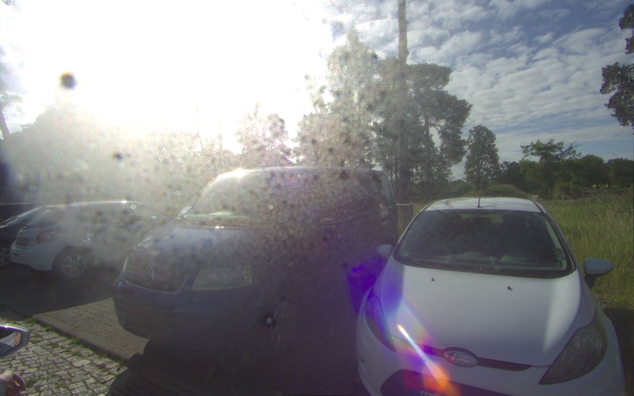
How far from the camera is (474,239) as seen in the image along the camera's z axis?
4.07 meters

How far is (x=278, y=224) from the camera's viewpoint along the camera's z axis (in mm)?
3189

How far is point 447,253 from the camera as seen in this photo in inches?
158

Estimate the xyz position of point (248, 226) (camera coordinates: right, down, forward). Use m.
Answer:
(-0.66, 0.21, 3.13)

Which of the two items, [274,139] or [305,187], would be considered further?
[274,139]

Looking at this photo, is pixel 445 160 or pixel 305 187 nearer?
pixel 305 187

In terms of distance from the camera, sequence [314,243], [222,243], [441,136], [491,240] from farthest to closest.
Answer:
[441,136], [491,240], [314,243], [222,243]

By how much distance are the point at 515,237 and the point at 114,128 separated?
81.7ft

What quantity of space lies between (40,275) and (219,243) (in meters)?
6.40

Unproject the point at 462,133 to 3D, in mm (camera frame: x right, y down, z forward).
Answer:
(19810, -9264, 44288)

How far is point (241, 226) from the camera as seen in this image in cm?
321

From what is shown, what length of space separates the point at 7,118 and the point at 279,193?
1654 inches

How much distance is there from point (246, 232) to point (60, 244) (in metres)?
5.28

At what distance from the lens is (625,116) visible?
112 ft

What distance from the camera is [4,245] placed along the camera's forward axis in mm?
7569

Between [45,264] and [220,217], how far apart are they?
4821 millimetres

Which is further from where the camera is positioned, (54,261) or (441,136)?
(441,136)

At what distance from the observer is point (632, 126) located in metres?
34.3

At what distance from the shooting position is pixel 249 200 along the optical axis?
16.4 ft

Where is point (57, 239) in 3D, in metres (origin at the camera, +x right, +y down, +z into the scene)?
(-4.91, 0.64, 6.13)

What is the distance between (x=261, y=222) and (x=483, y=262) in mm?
3080

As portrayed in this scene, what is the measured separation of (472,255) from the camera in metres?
3.86

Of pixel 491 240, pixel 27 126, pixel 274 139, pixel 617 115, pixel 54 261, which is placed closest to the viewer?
pixel 491 240
